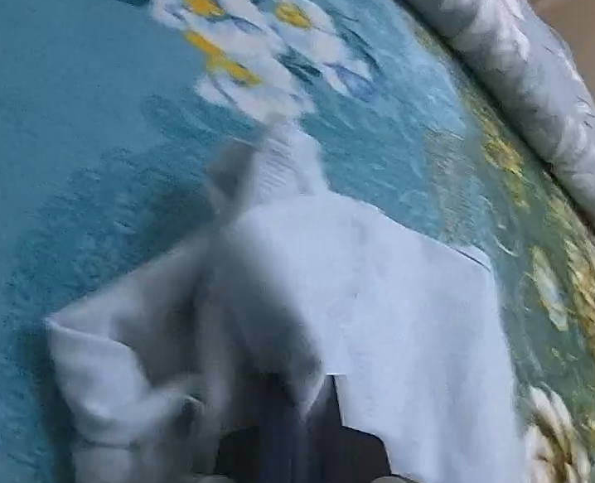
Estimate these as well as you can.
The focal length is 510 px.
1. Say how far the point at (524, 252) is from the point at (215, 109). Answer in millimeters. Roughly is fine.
312
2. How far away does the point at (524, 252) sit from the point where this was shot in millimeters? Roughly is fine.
408
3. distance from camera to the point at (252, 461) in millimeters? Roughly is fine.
90
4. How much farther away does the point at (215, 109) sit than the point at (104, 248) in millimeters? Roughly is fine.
62
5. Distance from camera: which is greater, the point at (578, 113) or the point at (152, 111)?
point at (578, 113)
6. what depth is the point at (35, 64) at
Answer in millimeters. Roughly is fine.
153
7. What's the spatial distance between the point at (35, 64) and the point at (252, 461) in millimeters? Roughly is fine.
147
